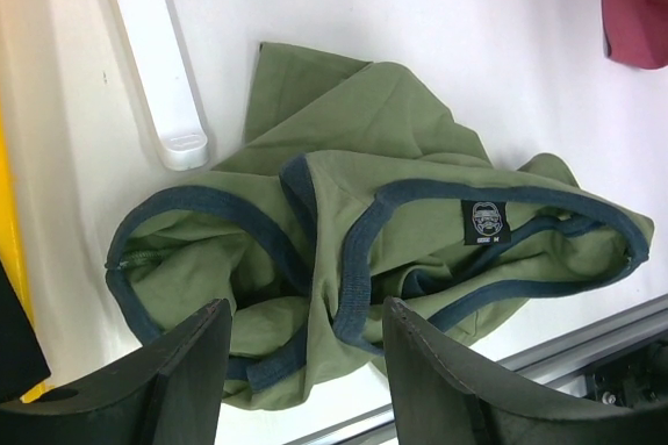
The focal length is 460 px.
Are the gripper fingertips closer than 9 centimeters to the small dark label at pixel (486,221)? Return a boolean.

false

